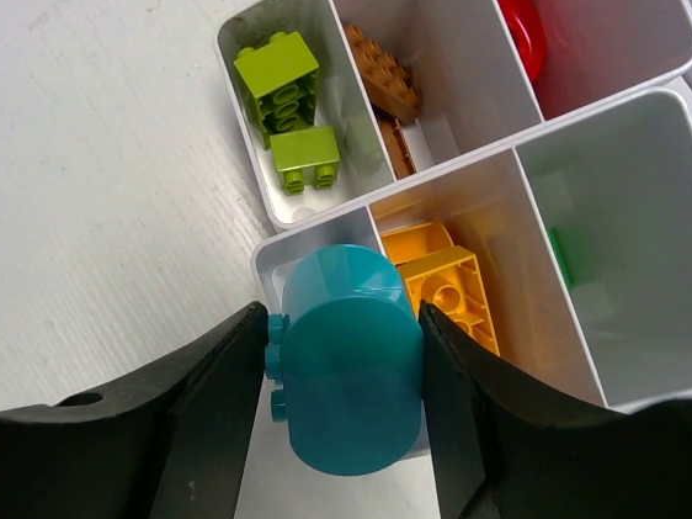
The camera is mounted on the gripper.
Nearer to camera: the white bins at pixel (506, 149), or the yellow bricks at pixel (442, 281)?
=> the white bins
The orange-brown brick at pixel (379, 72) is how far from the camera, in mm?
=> 229 mm
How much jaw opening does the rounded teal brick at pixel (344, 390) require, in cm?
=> 4.2 cm
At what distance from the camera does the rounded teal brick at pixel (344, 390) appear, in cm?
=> 13.0 cm
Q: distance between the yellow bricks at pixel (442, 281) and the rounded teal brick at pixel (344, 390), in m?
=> 0.084 m
